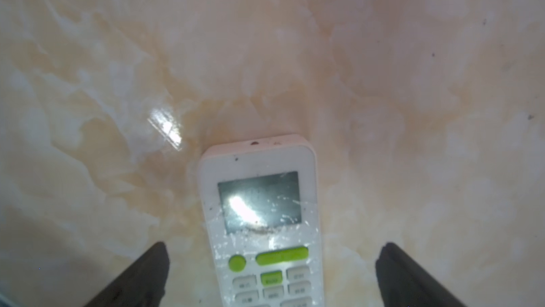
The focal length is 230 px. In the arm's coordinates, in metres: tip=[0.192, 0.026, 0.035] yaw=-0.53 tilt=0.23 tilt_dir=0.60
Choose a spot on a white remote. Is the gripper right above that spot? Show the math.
White remote: pixel (257, 176)
Going straight down, the gripper lands at: (266, 226)
Error right in the picture ≈ -0.005 m
Error up in the picture ≈ 0.026 m
Picture right, in the arm's axes = (cos(yaw), sin(yaw)) = (cos(-0.53), sin(-0.53)) = (0.863, -0.506)
Picture up, in the arm's axes = (-sin(yaw), cos(yaw)) = (0.506, 0.863)
Move = error right * picture right + error up * picture up = -0.005 * (0.863, -0.506) + 0.026 * (0.506, 0.863) = (0.009, 0.025) m
Goal = tip + move = (0.192, 0.026) + (0.009, 0.025) = (0.201, 0.051) m
Length of the move = sqrt(0.009^2 + 0.025^2) = 0.027 m
Lined up (within 0.02 m)? 0.027 >= 0.02, so no
